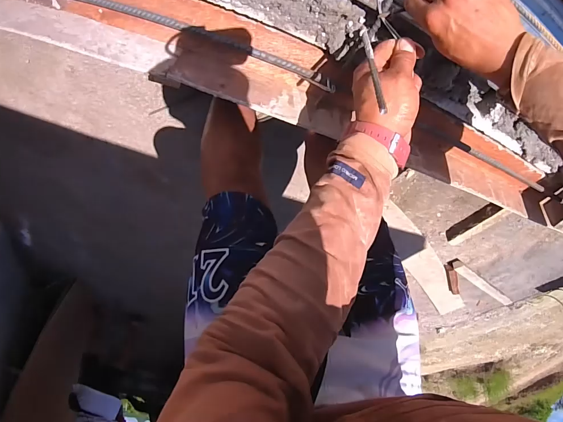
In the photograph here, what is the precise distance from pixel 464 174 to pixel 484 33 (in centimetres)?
34.8

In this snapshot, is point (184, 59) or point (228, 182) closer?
point (184, 59)

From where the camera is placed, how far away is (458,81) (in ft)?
1.339

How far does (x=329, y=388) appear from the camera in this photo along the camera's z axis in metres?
0.442

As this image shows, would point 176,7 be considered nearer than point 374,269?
Yes

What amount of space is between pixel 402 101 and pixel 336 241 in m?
0.146

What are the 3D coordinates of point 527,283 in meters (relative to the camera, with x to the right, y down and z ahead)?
(1.648, 0.535, 1.935)

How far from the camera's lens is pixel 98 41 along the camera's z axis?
1.214ft

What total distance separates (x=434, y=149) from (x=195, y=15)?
1.356 ft

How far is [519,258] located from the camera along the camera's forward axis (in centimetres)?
168.1

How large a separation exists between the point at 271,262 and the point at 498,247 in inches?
68.55

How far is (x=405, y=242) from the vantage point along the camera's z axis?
5.051 ft

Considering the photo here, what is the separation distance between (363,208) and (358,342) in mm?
257

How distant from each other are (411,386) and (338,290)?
0.279m

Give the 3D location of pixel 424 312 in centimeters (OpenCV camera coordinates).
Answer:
(99.9, 74.8, 229.9)

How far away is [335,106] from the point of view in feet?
1.550

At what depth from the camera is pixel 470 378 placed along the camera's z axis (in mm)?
6482

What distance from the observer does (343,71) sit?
1.338ft

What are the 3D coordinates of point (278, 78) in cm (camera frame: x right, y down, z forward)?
(-0.8, -18.0, 45.8)

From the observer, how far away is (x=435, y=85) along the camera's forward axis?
16.05 inches
